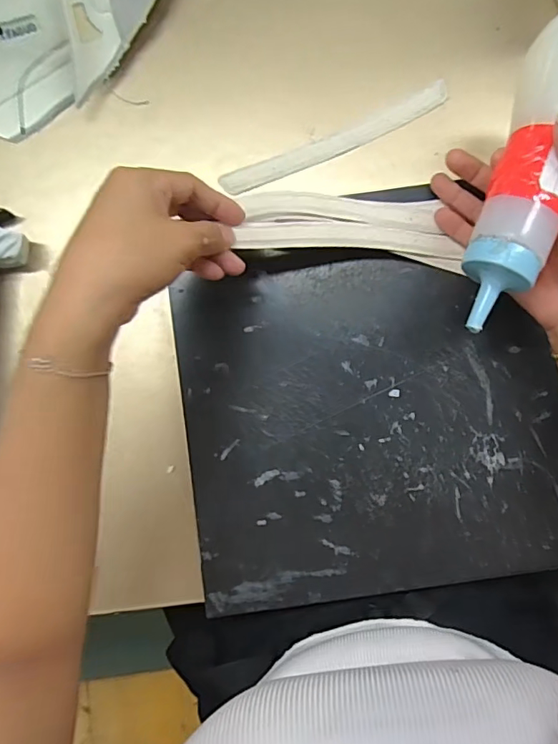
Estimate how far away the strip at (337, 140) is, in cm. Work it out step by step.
Edges: (224, 190), (447, 92)
Actual size ≈ 20.0 cm
Apparent size = √((447 − 224)² + (190 − 92)²) = 244 px
Focal length ≈ 500 px
Depth = focal length × actual size / apparent size = 500 × 20.0 / 244 = 41.0 cm
